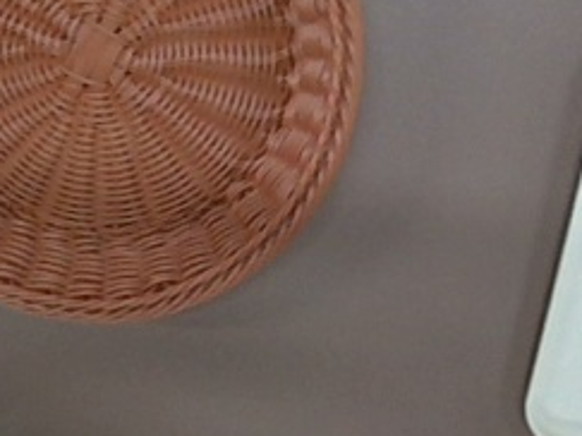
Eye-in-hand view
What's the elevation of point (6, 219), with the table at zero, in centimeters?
About 2.1 centimetres
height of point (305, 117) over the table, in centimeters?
About 3.9 centimetres
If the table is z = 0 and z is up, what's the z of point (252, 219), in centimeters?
About 4.2 centimetres
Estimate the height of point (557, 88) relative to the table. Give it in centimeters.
About 0.0 centimetres
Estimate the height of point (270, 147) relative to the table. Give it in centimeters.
About 2.4 centimetres
